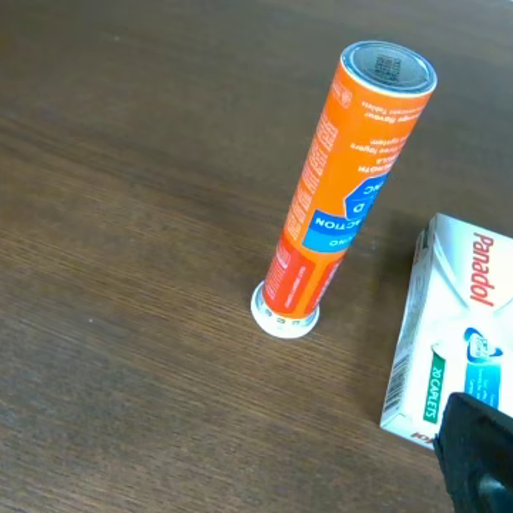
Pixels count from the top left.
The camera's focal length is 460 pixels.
Going by the picture, should the orange cylindrical tube be shifted right or left to make it less off-centre?
Answer: Left
Someone who gets it right says the orange cylindrical tube is on which side of the gripper in the camera view, right or left?
Answer: Right
After spinning the image half a turn, is the white Panadol box at (462, 344) on the left-hand side?
Answer: Yes
